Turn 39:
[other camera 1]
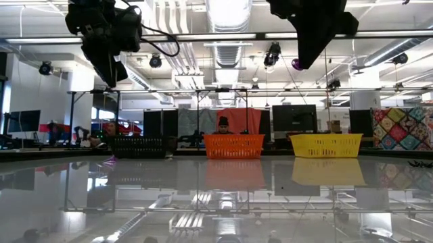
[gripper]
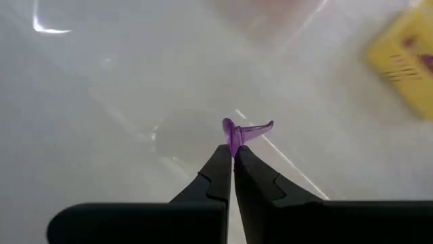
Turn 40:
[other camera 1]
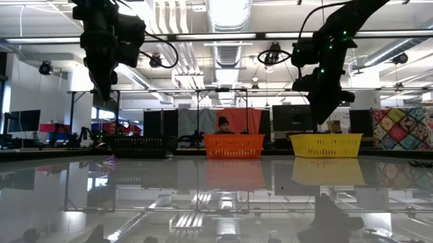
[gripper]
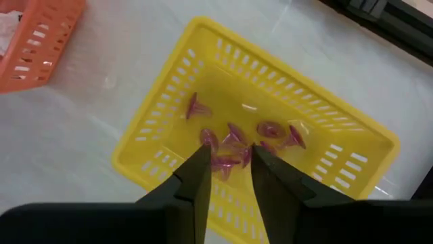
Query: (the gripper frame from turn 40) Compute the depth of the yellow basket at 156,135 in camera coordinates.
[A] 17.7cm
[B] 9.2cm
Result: [A]
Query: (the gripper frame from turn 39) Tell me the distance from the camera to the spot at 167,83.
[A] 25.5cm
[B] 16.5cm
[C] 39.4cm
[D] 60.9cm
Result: [A]
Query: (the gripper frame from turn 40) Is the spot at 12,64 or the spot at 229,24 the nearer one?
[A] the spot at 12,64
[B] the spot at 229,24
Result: [A]
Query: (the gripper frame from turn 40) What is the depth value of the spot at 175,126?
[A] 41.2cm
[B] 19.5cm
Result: [B]
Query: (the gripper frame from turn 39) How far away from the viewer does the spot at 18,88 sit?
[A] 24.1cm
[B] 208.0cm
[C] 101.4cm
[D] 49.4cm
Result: [A]
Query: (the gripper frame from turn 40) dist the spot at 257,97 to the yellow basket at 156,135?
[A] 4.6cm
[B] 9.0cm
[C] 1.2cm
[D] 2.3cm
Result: [B]
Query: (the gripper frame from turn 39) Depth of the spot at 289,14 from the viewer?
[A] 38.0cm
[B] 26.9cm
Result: [B]
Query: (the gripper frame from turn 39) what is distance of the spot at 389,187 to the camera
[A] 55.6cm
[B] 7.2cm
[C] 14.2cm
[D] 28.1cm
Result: [D]
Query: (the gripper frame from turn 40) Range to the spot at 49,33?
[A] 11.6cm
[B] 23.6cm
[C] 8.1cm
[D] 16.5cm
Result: [D]
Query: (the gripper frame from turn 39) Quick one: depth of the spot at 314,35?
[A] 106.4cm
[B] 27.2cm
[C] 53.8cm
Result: [B]
